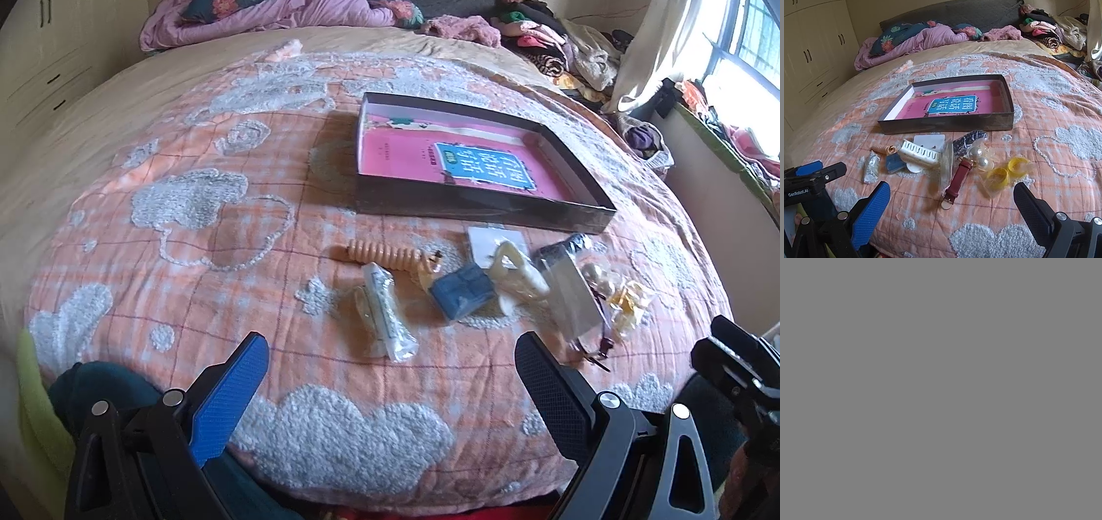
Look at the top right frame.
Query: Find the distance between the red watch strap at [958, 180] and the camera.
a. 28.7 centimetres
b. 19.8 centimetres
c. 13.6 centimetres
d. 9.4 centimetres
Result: b.
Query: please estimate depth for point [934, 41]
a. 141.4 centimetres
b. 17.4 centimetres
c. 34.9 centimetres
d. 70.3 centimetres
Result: a.
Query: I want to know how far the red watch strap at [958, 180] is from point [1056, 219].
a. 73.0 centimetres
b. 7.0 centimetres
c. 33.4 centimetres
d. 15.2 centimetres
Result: d.
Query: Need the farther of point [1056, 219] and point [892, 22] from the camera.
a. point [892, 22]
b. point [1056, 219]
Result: a.
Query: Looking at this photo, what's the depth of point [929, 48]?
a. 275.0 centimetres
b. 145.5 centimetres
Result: b.
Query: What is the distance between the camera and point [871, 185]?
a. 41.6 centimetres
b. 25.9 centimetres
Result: b.
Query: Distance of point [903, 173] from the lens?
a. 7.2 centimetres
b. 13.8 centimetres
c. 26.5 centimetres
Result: c.
